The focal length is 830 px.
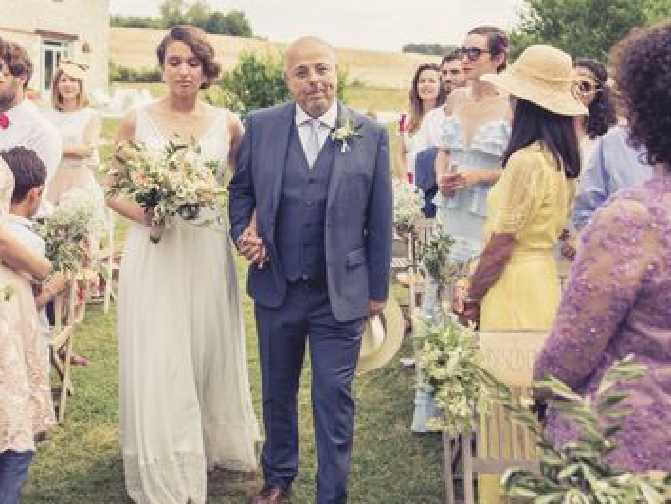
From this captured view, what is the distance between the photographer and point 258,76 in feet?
88.2

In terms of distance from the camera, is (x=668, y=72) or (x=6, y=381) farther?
(x=6, y=381)

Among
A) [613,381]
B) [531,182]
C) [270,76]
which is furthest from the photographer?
[270,76]

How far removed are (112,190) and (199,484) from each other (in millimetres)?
1666

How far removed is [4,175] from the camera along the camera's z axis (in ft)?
12.0

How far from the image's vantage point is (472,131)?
5.21 m

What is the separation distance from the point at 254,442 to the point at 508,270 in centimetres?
221

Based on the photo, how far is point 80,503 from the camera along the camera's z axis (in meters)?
4.62

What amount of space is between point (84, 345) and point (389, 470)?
352cm

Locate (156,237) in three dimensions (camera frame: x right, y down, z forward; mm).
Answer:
(-972, -78, 4418)

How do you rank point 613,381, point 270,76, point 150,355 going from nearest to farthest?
point 613,381 → point 150,355 → point 270,76

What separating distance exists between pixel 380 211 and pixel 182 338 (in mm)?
1310

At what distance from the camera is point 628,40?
2319mm

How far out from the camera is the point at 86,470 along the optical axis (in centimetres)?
503

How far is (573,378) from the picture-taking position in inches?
90.9

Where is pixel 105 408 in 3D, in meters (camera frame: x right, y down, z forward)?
(-1.70, 1.14, 6.04)

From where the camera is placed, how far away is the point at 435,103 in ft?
28.3

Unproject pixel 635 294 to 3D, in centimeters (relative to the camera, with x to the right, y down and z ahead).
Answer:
(74, 10, 214)

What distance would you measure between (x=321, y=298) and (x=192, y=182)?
88 centimetres

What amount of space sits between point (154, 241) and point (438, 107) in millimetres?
4592

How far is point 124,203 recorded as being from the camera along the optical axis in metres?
4.41

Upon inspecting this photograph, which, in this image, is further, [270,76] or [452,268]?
[270,76]
